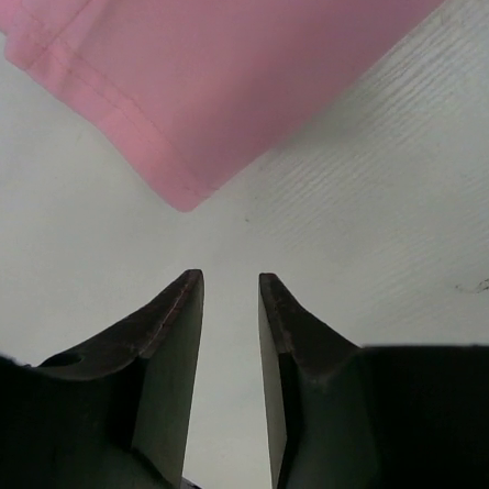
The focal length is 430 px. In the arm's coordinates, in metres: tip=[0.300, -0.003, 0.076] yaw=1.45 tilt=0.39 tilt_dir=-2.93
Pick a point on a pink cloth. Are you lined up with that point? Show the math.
Pink cloth: pixel (198, 60)
Going straight down, the gripper lands at: (252, 204)
Error right in the image ≈ -0.022 m
Error up in the image ≈ 0.064 m
Image right, in the arm's axes = (cos(yaw), sin(yaw)) = (cos(1.45), sin(1.45)) = (0.121, 0.993)
Image up, in the arm's axes = (-sin(yaw), cos(yaw)) = (-0.993, 0.121)
Move = error right * image right + error up * image up = -0.022 * (0.121, 0.993) + 0.064 * (-0.993, 0.121) = (-0.066, -0.014) m
New position = tip + move = (0.300, -0.003) + (-0.066, -0.014) = (0.234, -0.017) m
Length of the move = sqrt((-0.066)^2 + (-0.014)^2) = 0.067 m
Lined up (within 0.02 m)? 0.067 >= 0.02, so no
